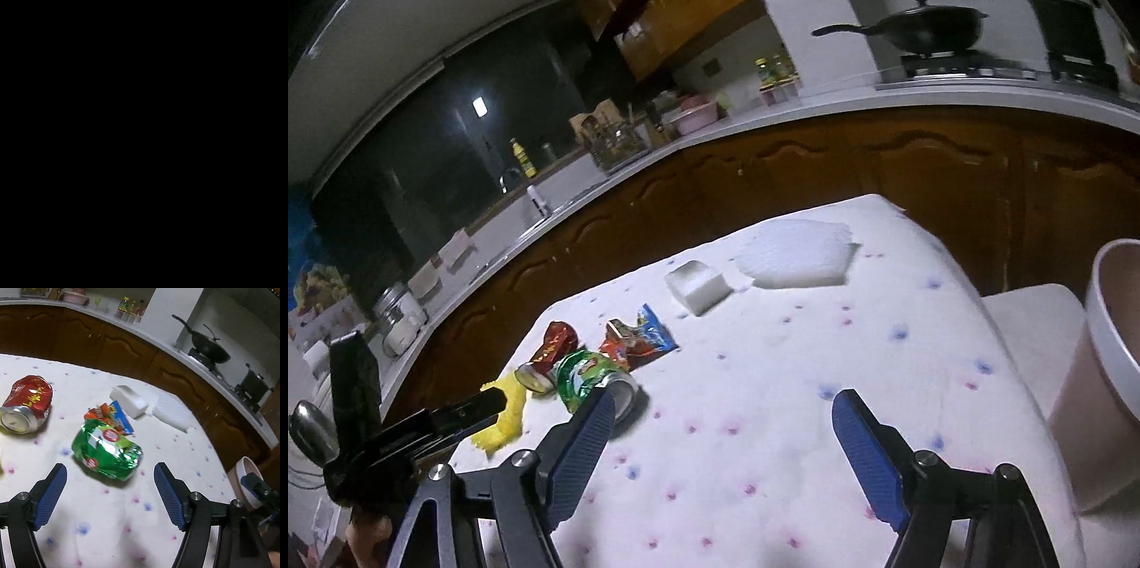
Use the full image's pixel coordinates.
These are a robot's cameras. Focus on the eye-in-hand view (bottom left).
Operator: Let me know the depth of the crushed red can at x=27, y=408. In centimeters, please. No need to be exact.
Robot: Roughly 16 centimeters from the viewpoint.
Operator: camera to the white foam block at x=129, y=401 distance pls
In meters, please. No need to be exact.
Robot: Approximately 0.33 meters.
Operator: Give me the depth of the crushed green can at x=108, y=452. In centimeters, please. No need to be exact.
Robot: Approximately 19 centimeters.
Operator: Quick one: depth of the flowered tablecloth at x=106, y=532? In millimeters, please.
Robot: It's 155 millimeters away.
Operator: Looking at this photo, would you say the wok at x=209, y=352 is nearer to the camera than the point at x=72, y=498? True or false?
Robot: False
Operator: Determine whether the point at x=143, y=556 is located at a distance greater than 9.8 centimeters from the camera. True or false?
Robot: True
